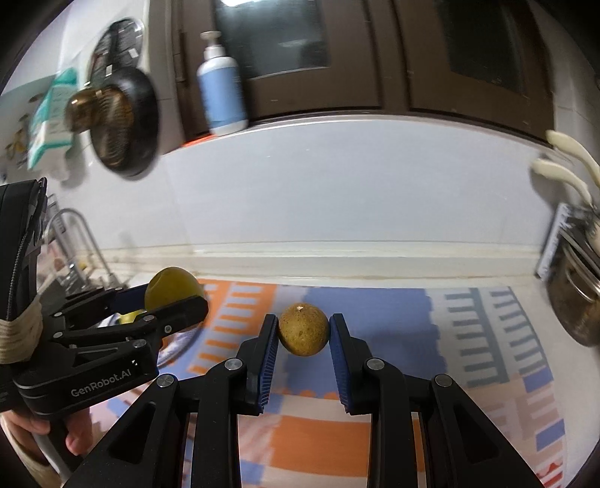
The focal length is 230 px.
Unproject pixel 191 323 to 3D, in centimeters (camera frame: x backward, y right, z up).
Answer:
(-14.1, -7.7, -4.4)

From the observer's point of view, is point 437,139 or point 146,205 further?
point 146,205

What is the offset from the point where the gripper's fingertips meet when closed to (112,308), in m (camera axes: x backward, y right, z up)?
(-0.002, -0.150, -0.003)

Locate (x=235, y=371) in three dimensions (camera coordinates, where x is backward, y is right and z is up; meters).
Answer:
(-0.070, -0.023, -0.038)

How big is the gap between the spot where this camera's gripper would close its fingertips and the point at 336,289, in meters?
0.231

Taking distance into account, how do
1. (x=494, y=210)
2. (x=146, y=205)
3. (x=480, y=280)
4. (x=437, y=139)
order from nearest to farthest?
(x=437, y=139), (x=494, y=210), (x=480, y=280), (x=146, y=205)

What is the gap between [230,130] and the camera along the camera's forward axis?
298 millimetres

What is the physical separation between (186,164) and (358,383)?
1.267 ft

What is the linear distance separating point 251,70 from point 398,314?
0.451 m

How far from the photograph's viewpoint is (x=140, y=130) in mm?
261

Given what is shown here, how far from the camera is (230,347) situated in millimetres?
285

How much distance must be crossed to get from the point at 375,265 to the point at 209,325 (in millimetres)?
273

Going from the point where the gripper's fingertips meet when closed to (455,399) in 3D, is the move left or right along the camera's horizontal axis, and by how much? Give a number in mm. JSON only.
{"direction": "right", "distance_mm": 46}

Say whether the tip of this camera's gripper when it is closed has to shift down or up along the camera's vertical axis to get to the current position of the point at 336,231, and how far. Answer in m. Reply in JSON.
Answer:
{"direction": "up", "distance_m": 0.078}

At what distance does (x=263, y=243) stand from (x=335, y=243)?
120 millimetres

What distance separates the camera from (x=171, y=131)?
0.324m

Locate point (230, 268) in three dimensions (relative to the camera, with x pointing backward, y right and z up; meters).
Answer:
(-0.416, -0.137, -0.020)

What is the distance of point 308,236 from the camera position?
36.6cm

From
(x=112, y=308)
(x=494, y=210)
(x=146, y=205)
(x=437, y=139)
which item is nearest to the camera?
(x=112, y=308)

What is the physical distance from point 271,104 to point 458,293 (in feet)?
1.383

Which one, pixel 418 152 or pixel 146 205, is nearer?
pixel 418 152

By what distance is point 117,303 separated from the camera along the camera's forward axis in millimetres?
135

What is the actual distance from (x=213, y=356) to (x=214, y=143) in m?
0.305

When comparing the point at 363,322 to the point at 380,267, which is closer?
the point at 363,322

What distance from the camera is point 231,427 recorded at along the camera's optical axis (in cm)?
4.7

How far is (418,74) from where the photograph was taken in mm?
237

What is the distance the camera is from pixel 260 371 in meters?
0.073
